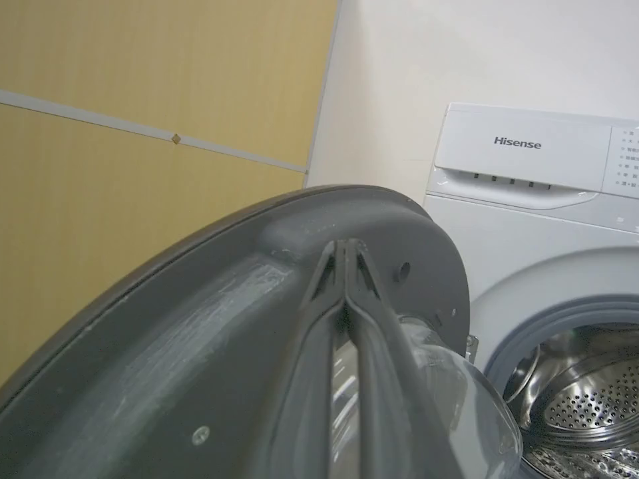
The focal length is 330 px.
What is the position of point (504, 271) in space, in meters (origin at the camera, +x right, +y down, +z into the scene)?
(0.236, 0.042, 0.397)

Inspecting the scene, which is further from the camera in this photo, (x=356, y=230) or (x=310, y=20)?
(x=310, y=20)

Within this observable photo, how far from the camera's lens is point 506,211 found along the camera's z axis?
39.5 cm

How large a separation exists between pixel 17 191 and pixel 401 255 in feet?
1.87

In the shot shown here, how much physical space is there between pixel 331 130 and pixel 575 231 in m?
0.79

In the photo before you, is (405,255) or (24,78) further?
(24,78)

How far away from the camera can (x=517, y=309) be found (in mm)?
404

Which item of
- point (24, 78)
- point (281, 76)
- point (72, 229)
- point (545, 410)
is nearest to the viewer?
point (24, 78)

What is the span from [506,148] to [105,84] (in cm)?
61.5

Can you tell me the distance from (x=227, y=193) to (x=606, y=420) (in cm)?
98.8

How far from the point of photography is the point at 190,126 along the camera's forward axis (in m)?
0.69

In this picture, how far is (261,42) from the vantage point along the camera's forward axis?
77.5 centimetres

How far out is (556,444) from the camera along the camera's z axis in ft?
2.16

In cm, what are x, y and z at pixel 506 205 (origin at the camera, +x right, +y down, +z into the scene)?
(24.0, -4.4, 39.7)

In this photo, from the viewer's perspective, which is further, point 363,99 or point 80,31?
point 363,99

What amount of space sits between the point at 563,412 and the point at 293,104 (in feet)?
3.37

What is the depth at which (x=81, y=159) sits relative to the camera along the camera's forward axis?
21.70 inches

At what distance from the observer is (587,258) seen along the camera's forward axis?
36.4cm

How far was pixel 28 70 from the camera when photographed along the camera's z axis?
0.46 m

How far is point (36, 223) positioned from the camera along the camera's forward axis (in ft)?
1.72

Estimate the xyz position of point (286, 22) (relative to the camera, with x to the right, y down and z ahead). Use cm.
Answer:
(-8.6, -55.3, 81.9)

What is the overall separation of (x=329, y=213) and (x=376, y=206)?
3.5cm

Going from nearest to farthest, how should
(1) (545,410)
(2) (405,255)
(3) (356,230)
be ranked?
1. (3) (356,230)
2. (2) (405,255)
3. (1) (545,410)
